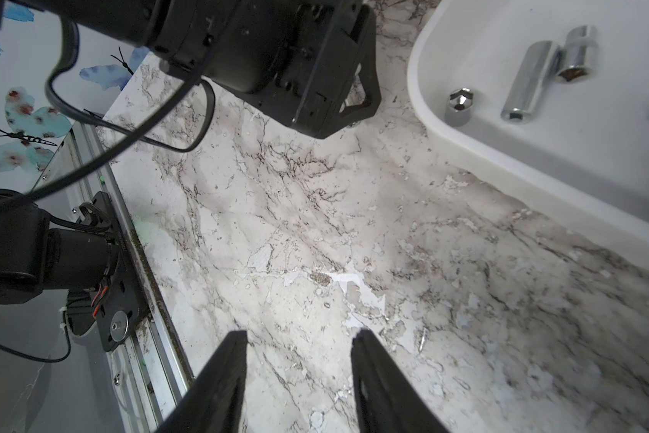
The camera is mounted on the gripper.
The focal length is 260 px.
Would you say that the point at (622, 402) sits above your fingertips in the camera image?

No.

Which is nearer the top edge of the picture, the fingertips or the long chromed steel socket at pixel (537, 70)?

The long chromed steel socket at pixel (537, 70) is closer to the top edge than the fingertips.

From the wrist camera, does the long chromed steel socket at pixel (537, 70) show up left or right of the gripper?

Right.

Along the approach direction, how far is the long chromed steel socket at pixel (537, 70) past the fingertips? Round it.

About 12cm along the axis.

